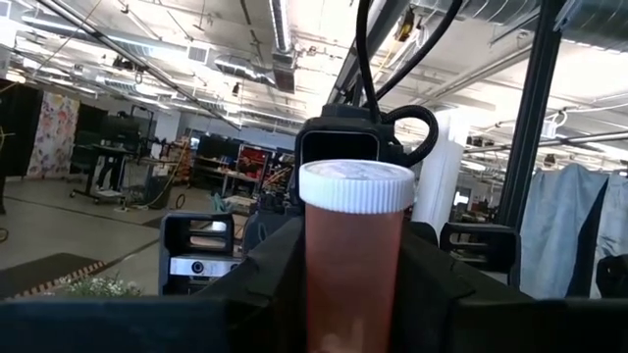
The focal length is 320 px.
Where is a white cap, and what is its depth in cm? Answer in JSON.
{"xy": [358, 186], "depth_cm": 6.9}
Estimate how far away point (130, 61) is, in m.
5.545
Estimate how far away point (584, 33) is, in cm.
211.5
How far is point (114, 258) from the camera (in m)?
3.166
